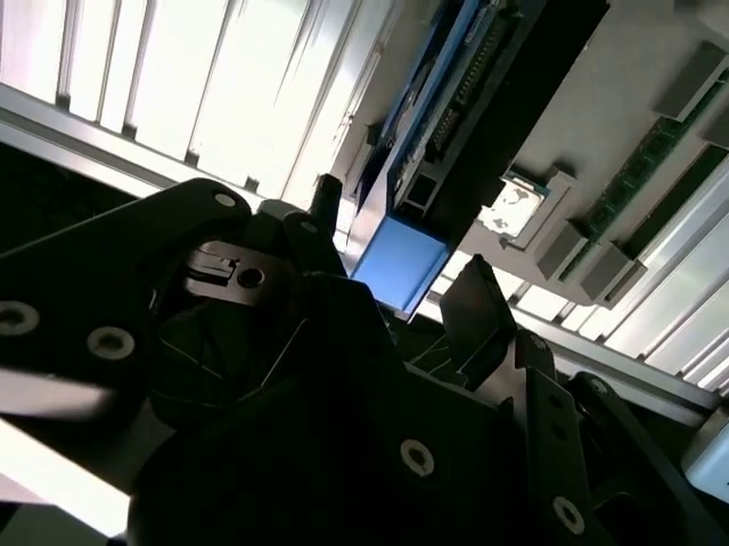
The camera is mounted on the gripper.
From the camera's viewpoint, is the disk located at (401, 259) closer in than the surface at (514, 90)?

no

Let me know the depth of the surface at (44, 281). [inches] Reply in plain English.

Measured from the camera, the surface at (44, 281) is 2.6 inches away.

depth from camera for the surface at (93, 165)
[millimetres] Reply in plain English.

The camera is separated from the surface at (93, 165) by 284 millimetres.

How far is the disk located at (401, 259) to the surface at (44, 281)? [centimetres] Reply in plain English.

A string stretched from the disk located at (401, 259) to the surface at (44, 281) would measure 8.8 centimetres.

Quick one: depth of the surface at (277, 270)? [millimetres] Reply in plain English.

The distance from the camera to the surface at (277, 270) is 103 millimetres.

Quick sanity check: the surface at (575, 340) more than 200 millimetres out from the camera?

yes

